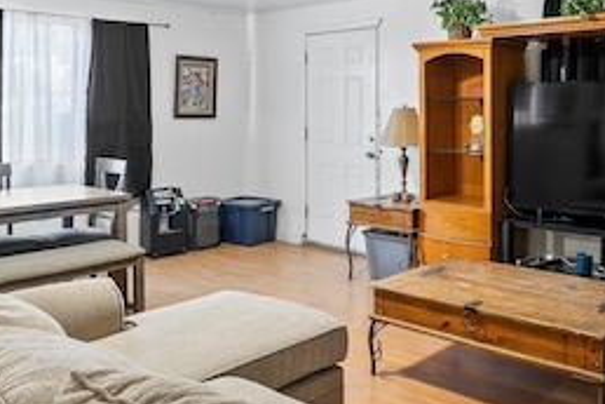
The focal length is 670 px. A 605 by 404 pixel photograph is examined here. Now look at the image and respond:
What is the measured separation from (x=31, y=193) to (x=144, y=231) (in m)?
1.73

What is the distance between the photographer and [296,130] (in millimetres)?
6503

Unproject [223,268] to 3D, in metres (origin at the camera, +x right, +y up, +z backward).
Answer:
(-0.58, -0.50, -5.76)

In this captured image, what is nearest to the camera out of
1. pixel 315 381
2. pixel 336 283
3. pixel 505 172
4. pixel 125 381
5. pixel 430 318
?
pixel 125 381

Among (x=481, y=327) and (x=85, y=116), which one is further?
(x=85, y=116)

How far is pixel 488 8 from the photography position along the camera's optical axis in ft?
15.0

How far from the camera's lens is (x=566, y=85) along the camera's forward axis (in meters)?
3.91

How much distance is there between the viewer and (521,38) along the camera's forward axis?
419 centimetres

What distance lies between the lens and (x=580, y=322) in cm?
260

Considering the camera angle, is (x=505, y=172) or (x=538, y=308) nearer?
(x=538, y=308)

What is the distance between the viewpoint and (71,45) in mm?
5872

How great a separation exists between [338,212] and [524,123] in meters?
2.36

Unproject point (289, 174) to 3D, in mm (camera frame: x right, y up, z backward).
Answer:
(-85, 289, -6626)

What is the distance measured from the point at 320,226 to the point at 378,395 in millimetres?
3277

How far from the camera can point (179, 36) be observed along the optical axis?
644 cm

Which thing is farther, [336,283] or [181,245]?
[181,245]

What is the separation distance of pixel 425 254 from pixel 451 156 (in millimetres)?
783

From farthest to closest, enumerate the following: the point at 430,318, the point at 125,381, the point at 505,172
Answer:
1. the point at 505,172
2. the point at 430,318
3. the point at 125,381

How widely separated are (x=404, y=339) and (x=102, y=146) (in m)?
3.42

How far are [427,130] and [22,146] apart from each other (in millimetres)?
3201

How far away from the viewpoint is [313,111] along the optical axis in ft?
20.6

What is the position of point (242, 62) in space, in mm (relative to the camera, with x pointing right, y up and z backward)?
(-579, 1453, -6916)

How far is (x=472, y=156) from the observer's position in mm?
4848
